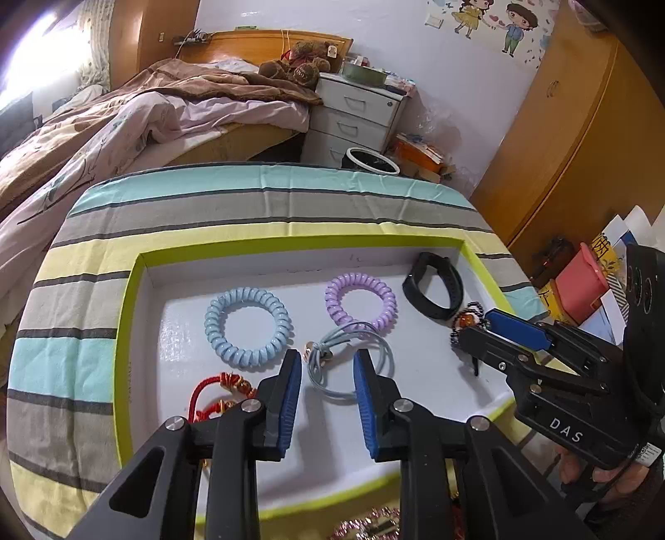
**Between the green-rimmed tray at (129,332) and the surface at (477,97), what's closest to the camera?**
the green-rimmed tray at (129,332)

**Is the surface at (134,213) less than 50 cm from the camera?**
yes

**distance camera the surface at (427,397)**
15.2 cm

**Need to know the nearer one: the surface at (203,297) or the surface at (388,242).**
the surface at (203,297)

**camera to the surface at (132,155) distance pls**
41.4 cm

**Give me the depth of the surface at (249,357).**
13.5 cm

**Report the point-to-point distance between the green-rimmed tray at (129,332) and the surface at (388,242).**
19.4 cm

